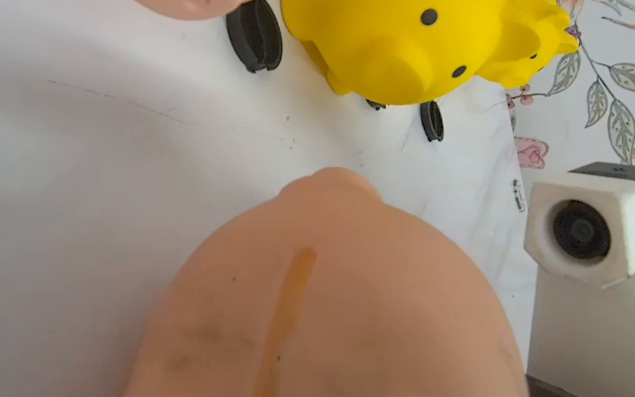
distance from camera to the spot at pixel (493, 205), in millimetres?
609 mm.

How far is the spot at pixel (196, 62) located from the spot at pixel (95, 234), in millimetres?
Straight line: 81 mm.

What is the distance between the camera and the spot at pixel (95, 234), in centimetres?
Close to 15.6 cm.

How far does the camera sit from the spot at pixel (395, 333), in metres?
The spot at pixel (395, 333) sits about 0.108 m away.

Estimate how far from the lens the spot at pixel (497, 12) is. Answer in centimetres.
The spot at pixel (497, 12) sits about 25.5 cm away.

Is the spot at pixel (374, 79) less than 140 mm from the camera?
no

